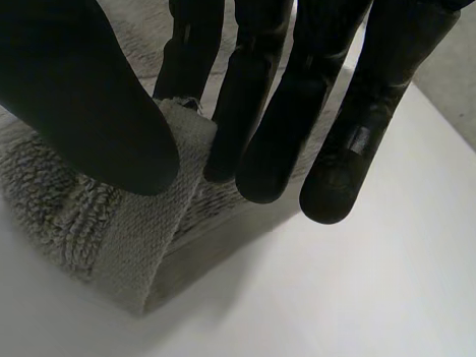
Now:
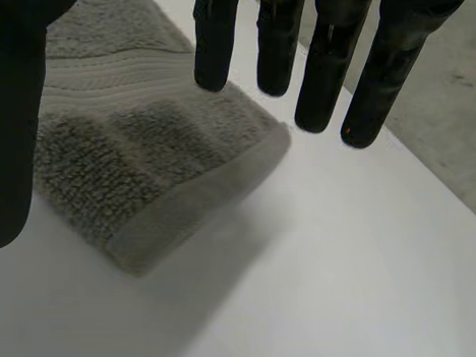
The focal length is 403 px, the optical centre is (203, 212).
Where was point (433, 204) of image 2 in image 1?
out of view
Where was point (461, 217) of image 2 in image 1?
out of view
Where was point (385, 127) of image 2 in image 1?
[449, 123]
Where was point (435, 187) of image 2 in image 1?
out of view
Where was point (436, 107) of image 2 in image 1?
out of view
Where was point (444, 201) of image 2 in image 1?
out of view
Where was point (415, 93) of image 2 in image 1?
out of view
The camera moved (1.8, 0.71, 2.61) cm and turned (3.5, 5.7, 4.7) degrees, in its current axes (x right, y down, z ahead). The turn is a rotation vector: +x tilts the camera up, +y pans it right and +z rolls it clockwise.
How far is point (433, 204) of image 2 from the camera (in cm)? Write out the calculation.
Match in image 1: out of view, so can't triangulate
Depth by eye ~ 51.3 cm
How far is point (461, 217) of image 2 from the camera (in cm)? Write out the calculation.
Match in image 1: out of view, so can't triangulate
Depth by eye ~ 53.8 cm
